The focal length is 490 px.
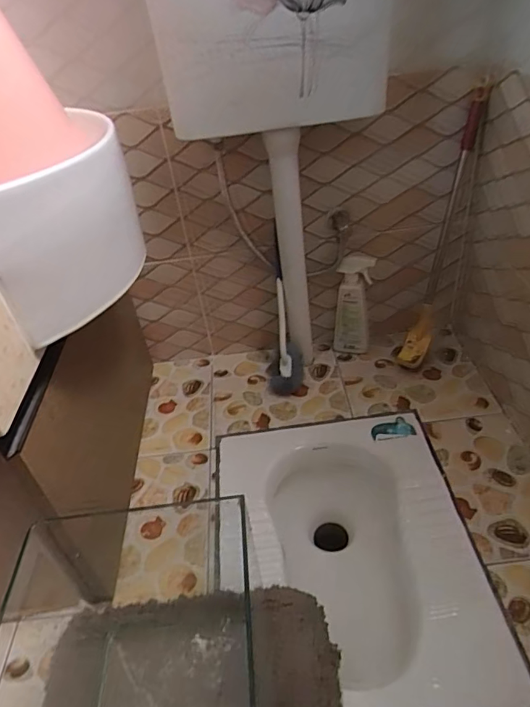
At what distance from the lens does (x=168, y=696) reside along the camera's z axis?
0.647 metres

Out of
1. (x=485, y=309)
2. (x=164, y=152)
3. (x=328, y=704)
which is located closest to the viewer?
(x=328, y=704)

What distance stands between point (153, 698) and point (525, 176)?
37.30 inches

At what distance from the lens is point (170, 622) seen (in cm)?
71.4

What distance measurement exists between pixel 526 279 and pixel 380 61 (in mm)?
432

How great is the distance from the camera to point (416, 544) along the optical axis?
81.6 centimetres

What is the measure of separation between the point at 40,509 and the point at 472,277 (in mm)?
947

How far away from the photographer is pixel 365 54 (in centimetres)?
72.7

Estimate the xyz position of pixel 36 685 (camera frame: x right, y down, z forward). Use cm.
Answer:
(-32.1, 46.6, 68.8)

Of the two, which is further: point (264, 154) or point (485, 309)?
point (485, 309)

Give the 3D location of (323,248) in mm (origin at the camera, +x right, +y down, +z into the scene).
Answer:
(126, -226, 1056)

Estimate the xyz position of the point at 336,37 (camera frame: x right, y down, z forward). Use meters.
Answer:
(0.104, -0.462, 0.716)

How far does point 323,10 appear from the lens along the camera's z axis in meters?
0.687

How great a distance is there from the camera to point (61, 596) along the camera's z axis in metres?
0.737

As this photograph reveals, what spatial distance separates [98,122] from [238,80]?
24.5 centimetres

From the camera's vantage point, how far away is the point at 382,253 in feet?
3.561

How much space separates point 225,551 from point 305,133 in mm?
761

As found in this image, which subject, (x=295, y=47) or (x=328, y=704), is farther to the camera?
(x=295, y=47)

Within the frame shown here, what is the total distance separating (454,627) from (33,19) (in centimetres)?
118.5

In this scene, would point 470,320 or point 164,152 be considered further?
point 470,320

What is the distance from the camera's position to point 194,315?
1.150m

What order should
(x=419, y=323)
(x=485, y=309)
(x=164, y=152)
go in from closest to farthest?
(x=164, y=152)
(x=485, y=309)
(x=419, y=323)

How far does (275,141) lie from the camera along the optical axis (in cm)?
85.9
